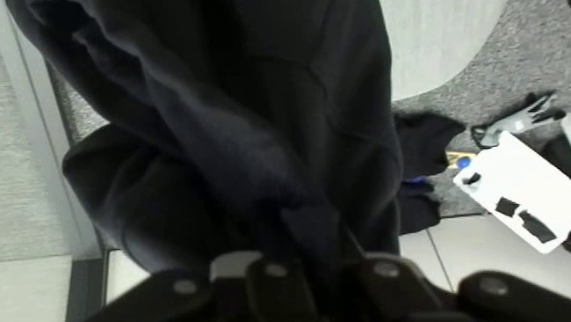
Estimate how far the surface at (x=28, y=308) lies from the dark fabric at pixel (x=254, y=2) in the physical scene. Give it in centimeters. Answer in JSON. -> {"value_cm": 178.4}
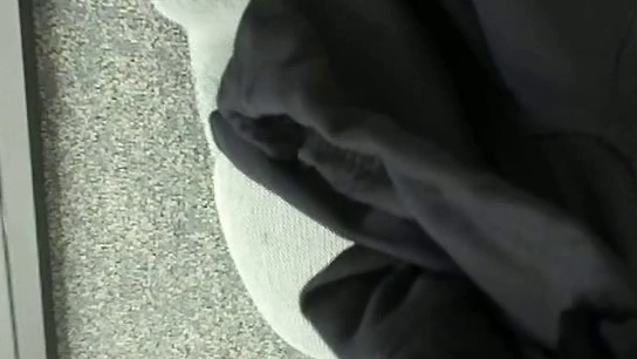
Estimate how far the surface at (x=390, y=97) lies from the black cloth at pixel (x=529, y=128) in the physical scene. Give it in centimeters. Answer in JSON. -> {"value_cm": 2.8}
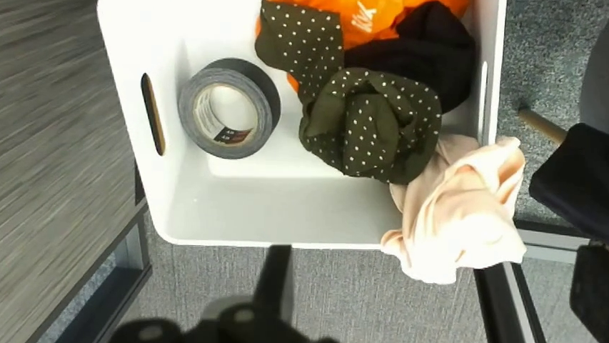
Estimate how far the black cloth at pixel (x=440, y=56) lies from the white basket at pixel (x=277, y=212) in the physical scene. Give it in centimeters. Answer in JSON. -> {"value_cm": 26.6}
